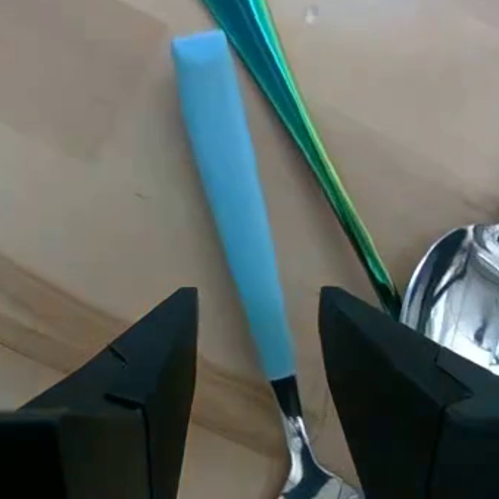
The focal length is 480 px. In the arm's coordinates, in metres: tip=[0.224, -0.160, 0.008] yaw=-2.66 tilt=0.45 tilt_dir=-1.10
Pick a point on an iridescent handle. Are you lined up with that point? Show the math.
Iridescent handle: at (303, 139)
Where the gripper would land: (264, 309)
Error right in the picture: about 0.012 m
Error up in the picture: about 0.046 m
Picture right, in the arm's axes = (cos(yaw), sin(yaw)) = (cos(-2.66), sin(-2.66)) = (-0.886, -0.463)
Picture up, in the arm's axes = (-sin(yaw), cos(yaw)) = (0.463, -0.886)
Move = error right * picture right + error up * picture up = 0.012 * (-0.886, -0.463) + 0.046 * (0.463, -0.886) = (0.011, -0.046) m
Target = tip + move = (0.224, -0.160) + (0.011, -0.046) = (0.235, -0.206) m
Length of the move = sqrt(0.011^2 + (-0.046)^2) = 0.047 m
Lined up (within 0.02 m)? 0.047 >= 0.02, so no
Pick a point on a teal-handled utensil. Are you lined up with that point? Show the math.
Teal-handled utensil: at (240, 220)
Where the gripper would land: (264, 309)
Error right in the picture: about -0.006 m
Error up in the picture: about 0.022 m
Picture right, in the arm's axes = (cos(yaw), sin(yaw)) = (cos(-2.66), sin(-2.66)) = (-0.886, -0.463)
Picture up, in the arm's axes = (-sin(yaw), cos(yaw)) = (0.463, -0.886)
Move = error right * picture right + error up * picture up = -0.006 * (-0.886, -0.463) + 0.022 * (0.463, -0.886) = (0.016, -0.017) m
Target = tip + move = (0.224, -0.160) + (0.016, -0.017) = (0.240, -0.177) m
Length of the move = sqrt(0.016^2 + (-0.017)^2) = 0.023 m
Lined up (within 0.02 m)? 0.023 >= 0.02, so no
